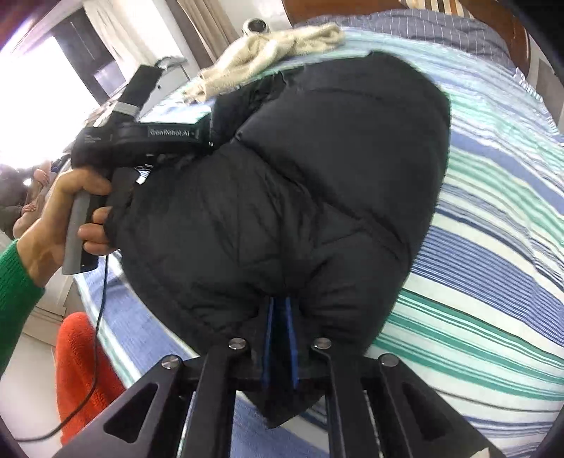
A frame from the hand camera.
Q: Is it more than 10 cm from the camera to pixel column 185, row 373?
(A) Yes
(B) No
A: (B) No
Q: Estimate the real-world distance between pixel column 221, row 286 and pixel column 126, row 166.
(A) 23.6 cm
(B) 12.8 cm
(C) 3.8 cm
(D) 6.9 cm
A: (B) 12.8 cm
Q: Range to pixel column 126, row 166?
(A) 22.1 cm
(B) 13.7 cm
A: (B) 13.7 cm
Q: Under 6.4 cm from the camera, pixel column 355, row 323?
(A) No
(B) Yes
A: (A) No
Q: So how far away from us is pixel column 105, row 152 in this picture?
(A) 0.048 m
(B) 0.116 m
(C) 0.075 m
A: (B) 0.116 m
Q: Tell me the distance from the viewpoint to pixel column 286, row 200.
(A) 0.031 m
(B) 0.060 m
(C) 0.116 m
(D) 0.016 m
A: (C) 0.116 m
